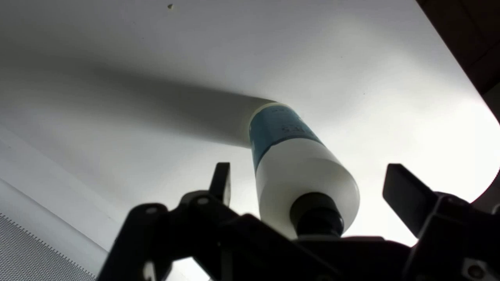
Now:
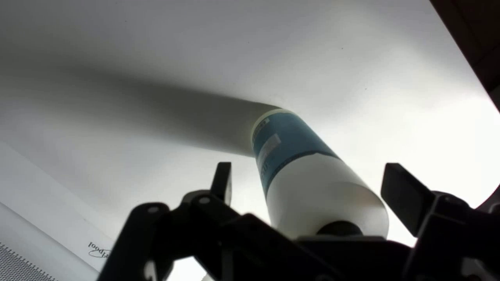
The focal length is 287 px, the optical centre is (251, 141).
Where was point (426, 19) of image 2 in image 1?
[422, 30]
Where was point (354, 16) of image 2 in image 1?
[354, 27]
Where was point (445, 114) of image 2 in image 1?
[440, 118]
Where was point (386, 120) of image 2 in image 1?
[384, 122]
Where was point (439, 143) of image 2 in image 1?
[433, 144]
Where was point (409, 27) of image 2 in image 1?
[406, 38]
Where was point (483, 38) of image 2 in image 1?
[491, 35]
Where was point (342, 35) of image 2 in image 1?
[343, 45]
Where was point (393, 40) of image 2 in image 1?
[391, 49]
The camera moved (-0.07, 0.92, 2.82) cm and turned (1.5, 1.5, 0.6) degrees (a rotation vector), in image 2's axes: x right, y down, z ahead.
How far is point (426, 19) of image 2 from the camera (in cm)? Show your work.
In image 1: (422, 30)
Lens distortion: small
Without the rotation = (422, 30) rotated by (-1.5, -1.5, -0.6) degrees = (409, 38)
Shift in y = 38 - 19 = 19 px
Pixels from centre = 38 - 141 = -103 px
Depth = (focal length * move down - pixels from centre * move ahead) / shift = (287 * 0.92 - (-103) * 2.82) / 19 = (264.04 - (-290.46)) / 19 = 554.5 / 19 = 29.2 cm
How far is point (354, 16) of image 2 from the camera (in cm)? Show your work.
In image 1: (354, 27)
Lens distortion: small
Without the rotation = (354, 27) rotated by (-1.5, -1.5, -0.6) degrees = (343, 36)
Shift in y = 36 - 16 = 20 px
Pixels from centre = 36 - 141 = -105 px
Depth = (focal length * move down - pixels from centre * move ahead) / shift = (287 * 0.92 - (-105) * 2.82) / 20 = (264.04 - (-296.1)) / 20 = 560.14 / 20 = 28.0 cm
